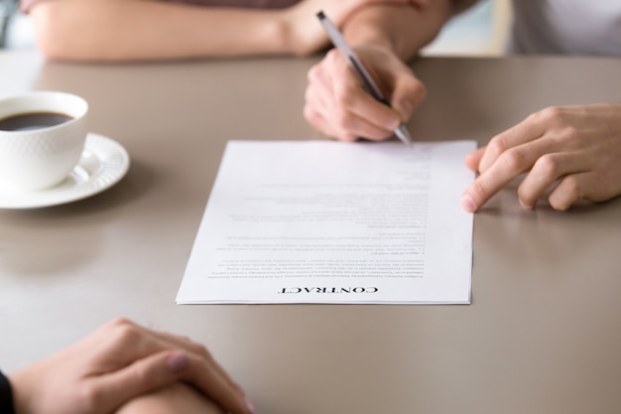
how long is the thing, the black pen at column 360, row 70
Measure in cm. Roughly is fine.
roughly 14cm
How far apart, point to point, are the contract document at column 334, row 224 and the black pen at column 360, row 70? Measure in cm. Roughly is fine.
roughly 18cm
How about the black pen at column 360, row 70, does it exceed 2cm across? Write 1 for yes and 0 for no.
0
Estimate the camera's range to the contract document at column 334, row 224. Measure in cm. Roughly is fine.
roughly 100cm
